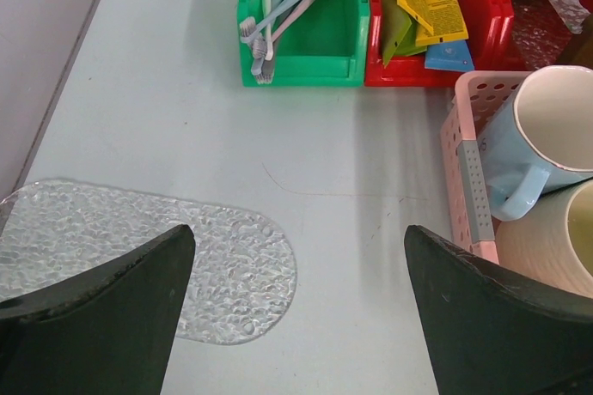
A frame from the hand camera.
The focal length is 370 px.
* **fingers to the pink basket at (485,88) forward along the approach axis:** 19 centimetres
* **the white mug at (583,245) range from camera:** 31 centimetres
* **the white mug at (583,245) side relative to gripper (left/right):** right
* **left or right from the fingertips to the pink basket:** right
